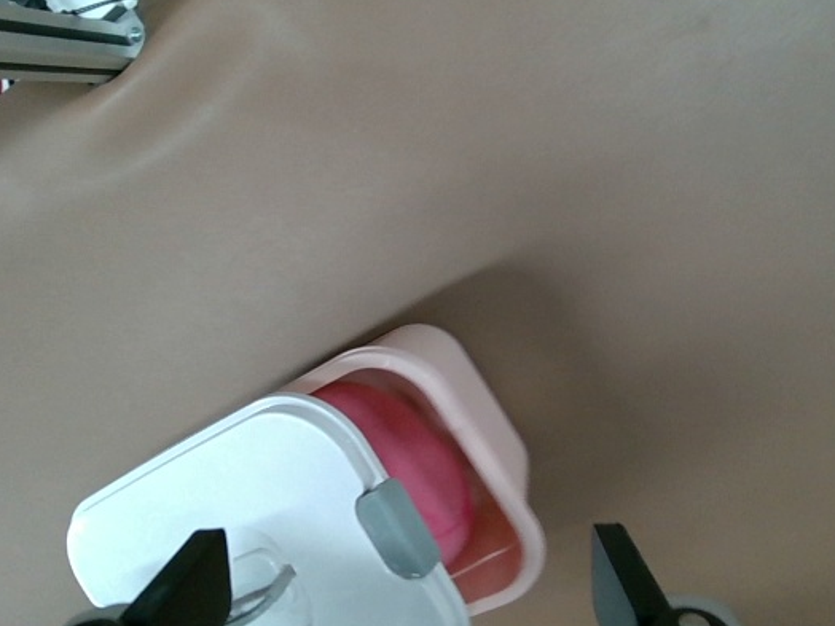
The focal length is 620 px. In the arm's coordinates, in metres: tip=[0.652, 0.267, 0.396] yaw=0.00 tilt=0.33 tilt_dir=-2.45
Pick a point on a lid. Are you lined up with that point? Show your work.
Lid: at (370, 617)
Going straight down, the gripper lands at: (553, 240)
Offset right in the picture ≈ -0.069 m
Offset up in the picture ≈ -0.162 m
Picture right, in the arm's axes = (cos(yaw), sin(yaw)) = (cos(0.00), sin(0.00)) = (1.000, 0.000)
Picture up, in the arm's axes = (-sin(yaw), cos(yaw)) = (0.000, 1.000)
Move = offset right * picture right + offset up * picture up = -0.069 * (1.000, 0.000) + (-0.162) * (0.000, 1.000) = (-0.069, -0.162) m
Target = tip + move = (0.652, 0.267) + (-0.069, -0.162) = (0.583, 0.105) m
Length of the move = sqrt((-0.069)^2 + (-0.162)^2) = 0.176 m
Lined up (within 0.02 m)? 0.176 >= 0.02, so no
